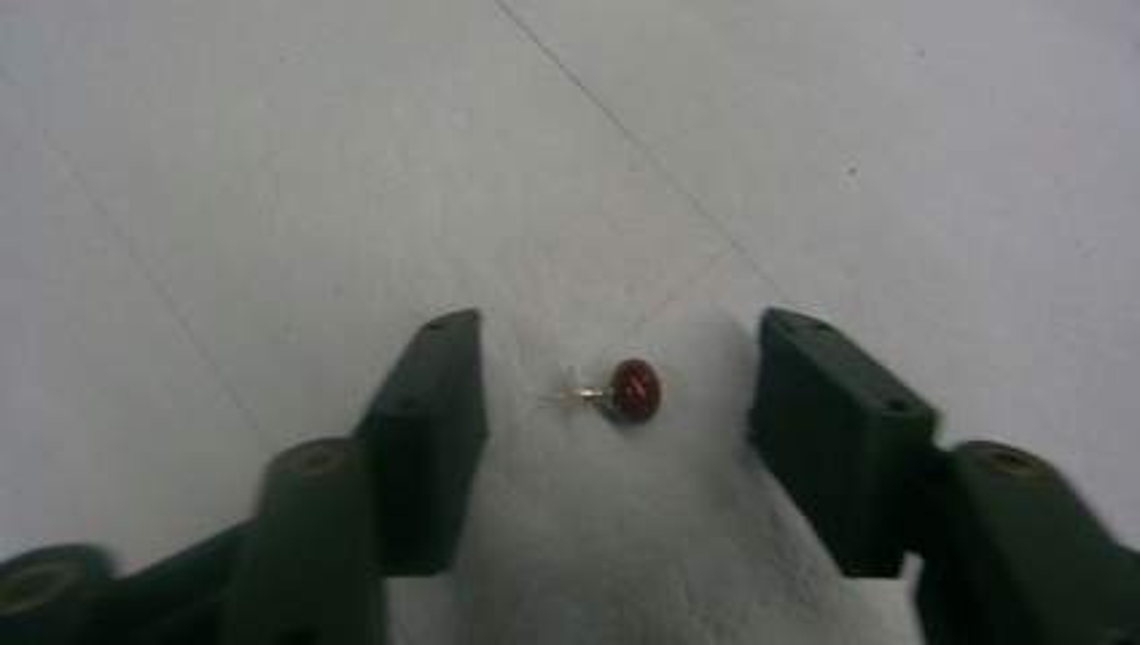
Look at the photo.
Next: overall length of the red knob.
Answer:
0.4 inches
